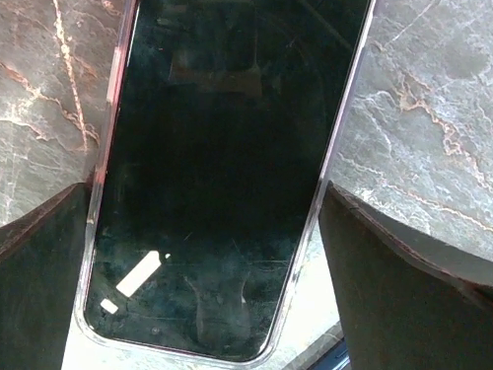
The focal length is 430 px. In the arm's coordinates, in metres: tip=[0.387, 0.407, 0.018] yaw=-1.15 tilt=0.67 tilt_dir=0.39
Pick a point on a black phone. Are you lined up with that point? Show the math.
Black phone: at (250, 4)
Spot straight below the gripper: (204, 194)
Gap right in the picture ≈ 0.015 m
Gap up in the picture ≈ 0.062 m
Picture right, in the arm's axes = (cos(yaw), sin(yaw)) = (cos(-1.15), sin(-1.15)) = (0.408, -0.913)
Picture up, in the arm's axes = (-sin(yaw), cos(yaw)) = (0.913, 0.408)
Move = gap right * picture right + gap up * picture up = 0.015 * (0.408, -0.913) + 0.062 * (0.913, 0.408) = (0.063, 0.012) m
Goal = tip + move = (0.387, 0.407) + (0.063, 0.012) = (0.450, 0.419) m
Distance to move = sqrt(0.063^2 + 0.012^2) = 0.064 m
Lined up (within 0.02 m)? 0.064 >= 0.02, so no
